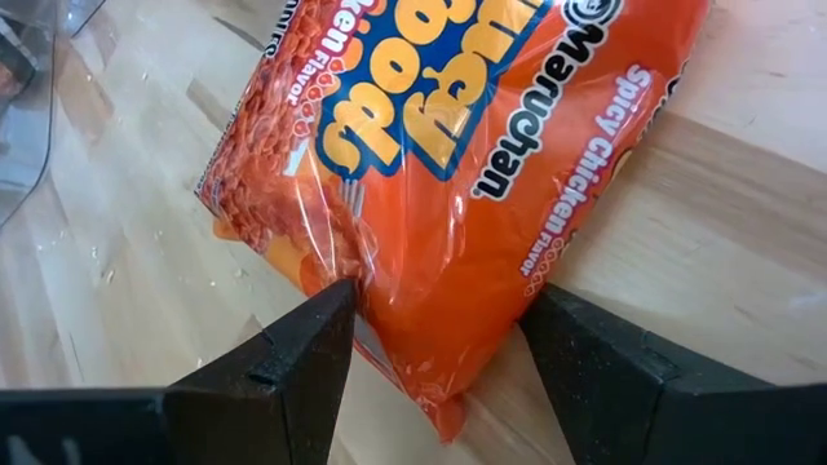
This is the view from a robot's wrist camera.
How much should the hand move up or down, in its own frame, to line up with the orange noodle packet at pixel (443, 116)? Measure in centimetres. Count up as positive.

4.7

